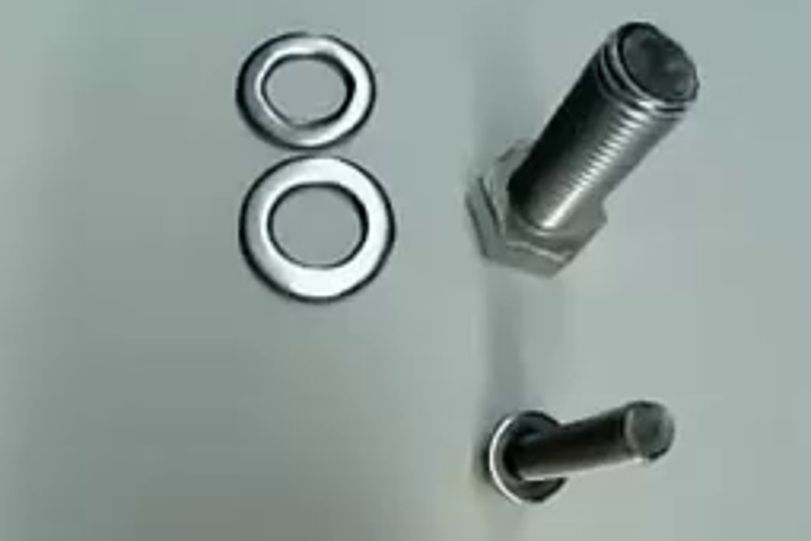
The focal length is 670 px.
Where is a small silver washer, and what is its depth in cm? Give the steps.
Pixel: (300, 46)
Endpoints: (240, 90), (373, 90)
Apparent size = 373 − 240 = 133 px
Physical size ≈ 3.5 cm
Distance from the camera = focal length × physical size / apparent size = 670 × 3.5 / 133 = 17.6 cm
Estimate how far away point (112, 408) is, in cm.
14.2
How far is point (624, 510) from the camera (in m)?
0.143
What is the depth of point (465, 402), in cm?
14.9
